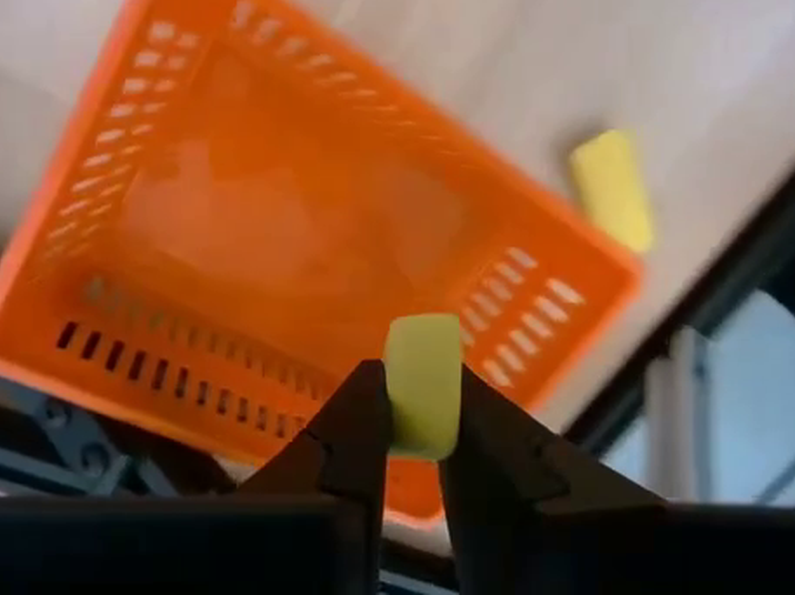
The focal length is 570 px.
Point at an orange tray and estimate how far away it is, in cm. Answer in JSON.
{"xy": [296, 230], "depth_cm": 20.4}
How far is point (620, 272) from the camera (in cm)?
17.3
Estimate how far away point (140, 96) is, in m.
0.149
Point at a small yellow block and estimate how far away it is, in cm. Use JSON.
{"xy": [421, 378], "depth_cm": 8.6}
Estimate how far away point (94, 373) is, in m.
0.167
